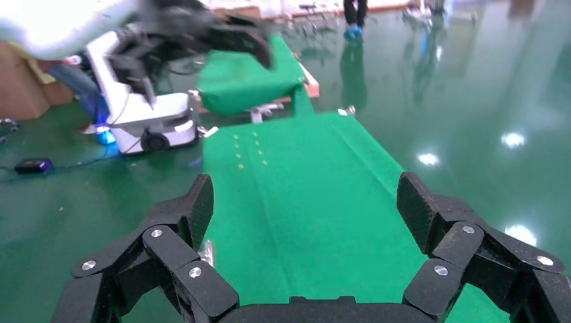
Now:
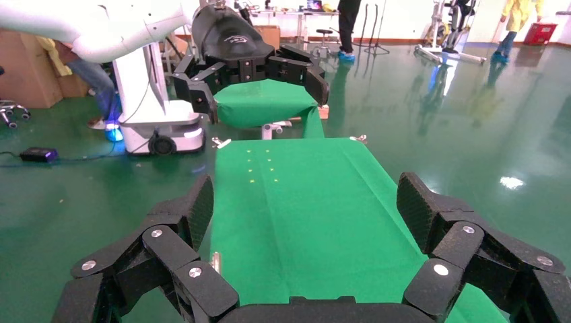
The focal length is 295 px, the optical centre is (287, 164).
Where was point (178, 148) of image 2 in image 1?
[171, 143]
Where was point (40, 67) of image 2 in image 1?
[22, 77]
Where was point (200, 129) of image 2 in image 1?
[190, 121]
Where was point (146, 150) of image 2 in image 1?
[139, 149]
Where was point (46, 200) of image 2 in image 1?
[46, 210]
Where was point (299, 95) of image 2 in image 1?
[284, 74]
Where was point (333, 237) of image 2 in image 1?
[327, 214]
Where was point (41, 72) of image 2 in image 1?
[24, 82]
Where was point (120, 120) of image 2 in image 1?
[108, 121]
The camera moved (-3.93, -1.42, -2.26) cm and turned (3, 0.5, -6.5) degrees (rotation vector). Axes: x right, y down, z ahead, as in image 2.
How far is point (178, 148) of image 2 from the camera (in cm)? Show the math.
Match in image 1: (171, 143)
Lens distortion: small
Corrected for the turn = (171, 143) rotated by (-3, -0.5, 6.5) degrees = (171, 145)
Disparity in x = 171 - 178 = -7 px, too small to triangulate
Depth: about 186.9 cm
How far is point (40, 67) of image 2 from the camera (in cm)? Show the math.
Match in image 1: (22, 77)
Lens distortion: small
Corrected for the turn = (22, 77) rotated by (-3, -0.5, 6.5) degrees = (32, 64)
Disparity in x = 32 - 40 = -8 px, too small to triangulate
Depth: about 221.9 cm
